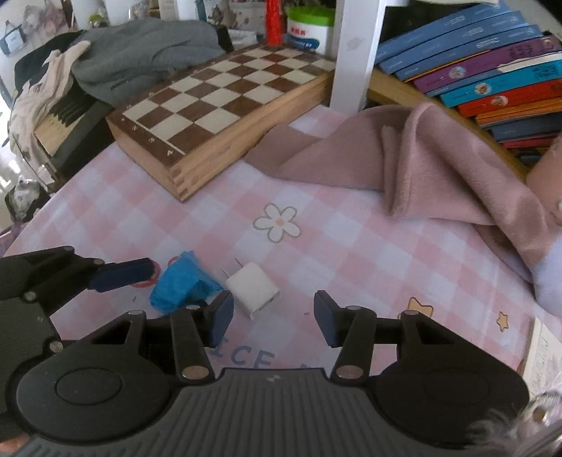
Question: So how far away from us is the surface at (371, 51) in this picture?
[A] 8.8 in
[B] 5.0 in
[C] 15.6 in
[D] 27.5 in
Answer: A

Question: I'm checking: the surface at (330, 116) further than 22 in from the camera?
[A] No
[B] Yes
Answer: A

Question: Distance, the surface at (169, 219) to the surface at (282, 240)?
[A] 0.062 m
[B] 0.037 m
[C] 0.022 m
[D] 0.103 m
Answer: D

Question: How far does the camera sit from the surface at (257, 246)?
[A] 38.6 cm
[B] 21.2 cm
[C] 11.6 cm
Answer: B

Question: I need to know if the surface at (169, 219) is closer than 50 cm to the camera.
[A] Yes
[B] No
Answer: A

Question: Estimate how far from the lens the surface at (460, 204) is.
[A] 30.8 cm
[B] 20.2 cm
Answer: B

